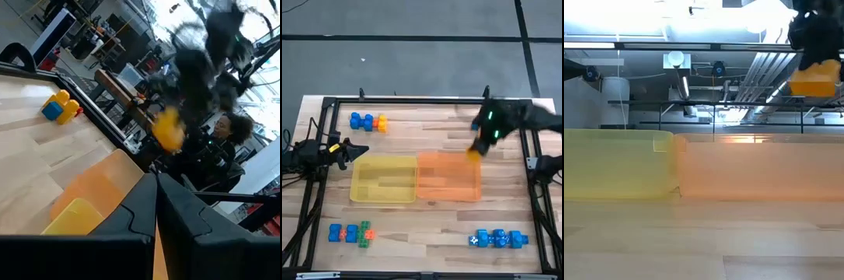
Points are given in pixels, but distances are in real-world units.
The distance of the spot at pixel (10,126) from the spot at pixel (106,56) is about 179.4 inches.
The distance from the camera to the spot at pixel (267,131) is 191.2 inches.
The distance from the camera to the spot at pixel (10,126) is 16.3 inches.
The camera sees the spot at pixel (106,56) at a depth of 184.7 inches.
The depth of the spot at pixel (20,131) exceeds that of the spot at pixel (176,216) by 13.9 inches.
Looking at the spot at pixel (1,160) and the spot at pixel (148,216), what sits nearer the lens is the spot at pixel (148,216).
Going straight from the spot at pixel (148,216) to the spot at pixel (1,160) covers 13.1 inches.
